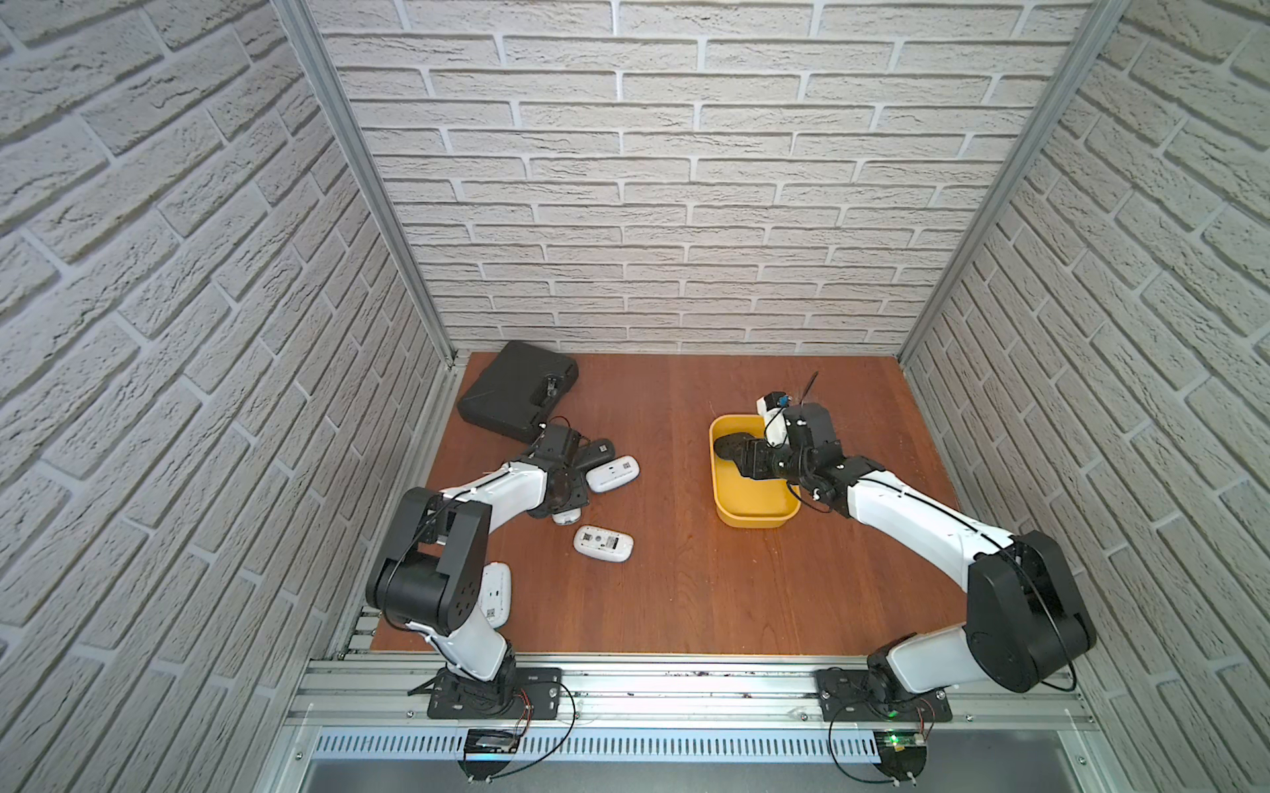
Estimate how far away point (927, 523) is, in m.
0.52
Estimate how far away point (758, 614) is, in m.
0.84
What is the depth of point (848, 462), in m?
0.66
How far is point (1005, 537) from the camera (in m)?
0.48
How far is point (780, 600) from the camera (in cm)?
85.4
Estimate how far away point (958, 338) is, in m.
1.06
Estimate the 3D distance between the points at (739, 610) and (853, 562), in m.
0.24
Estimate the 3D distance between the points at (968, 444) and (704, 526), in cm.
59.7
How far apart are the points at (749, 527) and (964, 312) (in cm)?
66.7
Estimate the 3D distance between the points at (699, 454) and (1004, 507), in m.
0.59
